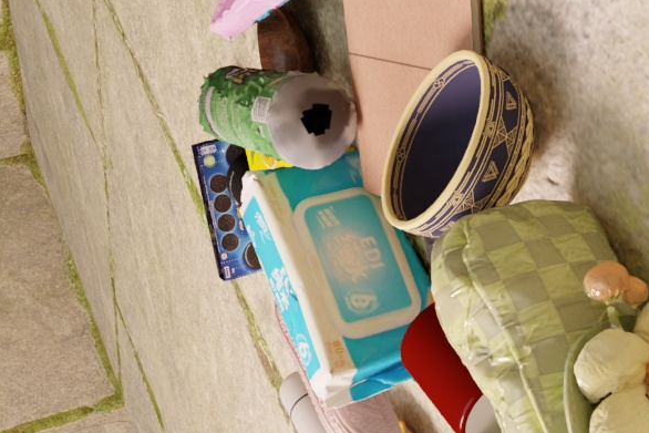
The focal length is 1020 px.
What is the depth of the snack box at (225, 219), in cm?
108.3
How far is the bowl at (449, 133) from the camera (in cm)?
61.5
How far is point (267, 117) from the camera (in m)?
0.804
